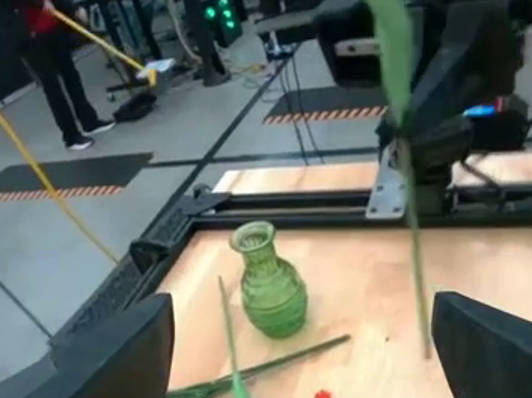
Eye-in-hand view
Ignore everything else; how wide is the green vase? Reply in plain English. Around 2.6 inches across.
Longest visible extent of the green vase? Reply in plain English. I'd say 5.5 inches.
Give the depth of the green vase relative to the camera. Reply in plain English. I'd estimate 20.7 inches.
